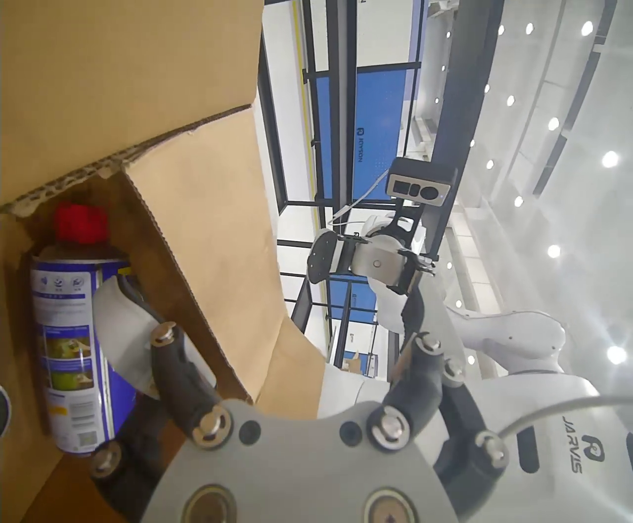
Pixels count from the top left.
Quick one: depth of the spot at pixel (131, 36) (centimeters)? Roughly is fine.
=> Looks like 7 centimeters.
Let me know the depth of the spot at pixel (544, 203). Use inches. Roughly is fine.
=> That's 166 inches.
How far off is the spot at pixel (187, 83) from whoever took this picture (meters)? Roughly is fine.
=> 0.10 meters from the camera.
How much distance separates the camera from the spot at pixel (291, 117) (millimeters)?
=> Depth: 2288 millimeters.
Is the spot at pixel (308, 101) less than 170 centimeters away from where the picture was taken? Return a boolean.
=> false
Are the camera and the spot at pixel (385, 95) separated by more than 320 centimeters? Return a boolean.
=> false
